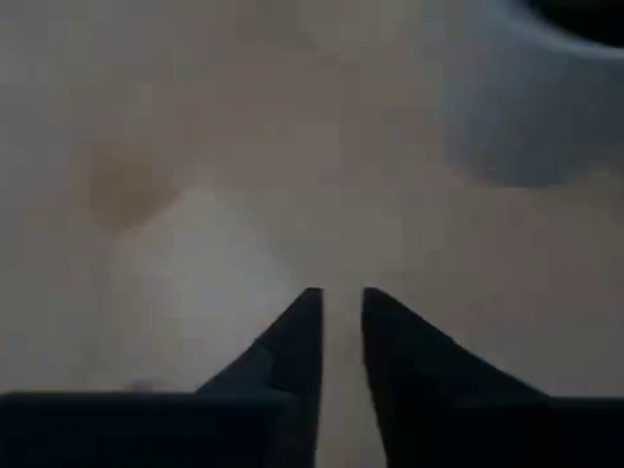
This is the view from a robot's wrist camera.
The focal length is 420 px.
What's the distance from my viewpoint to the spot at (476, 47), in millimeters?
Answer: Around 187 millimeters.
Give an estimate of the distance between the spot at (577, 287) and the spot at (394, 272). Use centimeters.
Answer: Estimated: 6.1 centimeters.
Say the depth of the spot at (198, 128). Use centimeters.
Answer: About 18.7 centimeters from the camera.
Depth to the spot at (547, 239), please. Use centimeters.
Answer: 15.5 centimeters.
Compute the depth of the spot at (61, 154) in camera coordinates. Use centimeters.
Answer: The camera is 19.0 centimeters from the spot at (61, 154).
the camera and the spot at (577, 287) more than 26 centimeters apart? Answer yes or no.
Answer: No
